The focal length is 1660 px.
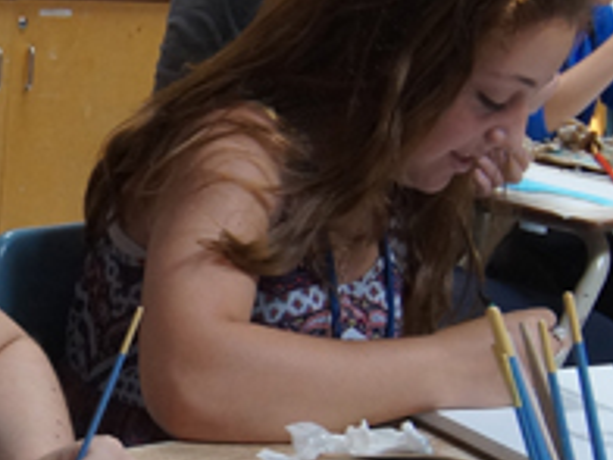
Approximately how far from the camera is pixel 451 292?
1.94m

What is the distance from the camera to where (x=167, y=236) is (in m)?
1.46

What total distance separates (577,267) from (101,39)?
1.37 meters

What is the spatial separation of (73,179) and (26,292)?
234 centimetres

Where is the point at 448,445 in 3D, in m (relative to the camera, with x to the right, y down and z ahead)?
(0.11, 0.17, 1.37)

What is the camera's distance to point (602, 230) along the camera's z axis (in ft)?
8.78

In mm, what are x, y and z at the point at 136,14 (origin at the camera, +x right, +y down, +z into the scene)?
(-413, -516, 3984)

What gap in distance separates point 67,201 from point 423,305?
7.76 feet

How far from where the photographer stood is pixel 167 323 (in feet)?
4.60

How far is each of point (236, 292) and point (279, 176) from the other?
0.48 feet

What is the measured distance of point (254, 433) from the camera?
4.38 feet

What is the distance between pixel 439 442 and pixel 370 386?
0.07 meters

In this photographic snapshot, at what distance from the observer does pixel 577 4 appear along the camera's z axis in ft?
5.14

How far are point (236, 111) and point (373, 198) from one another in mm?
153

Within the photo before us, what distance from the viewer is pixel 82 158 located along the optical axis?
13.1ft

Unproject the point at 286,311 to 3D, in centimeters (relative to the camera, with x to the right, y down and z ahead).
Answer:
(-2, 8, 156)

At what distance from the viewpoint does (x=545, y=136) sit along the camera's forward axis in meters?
3.40

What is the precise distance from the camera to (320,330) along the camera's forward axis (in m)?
1.57
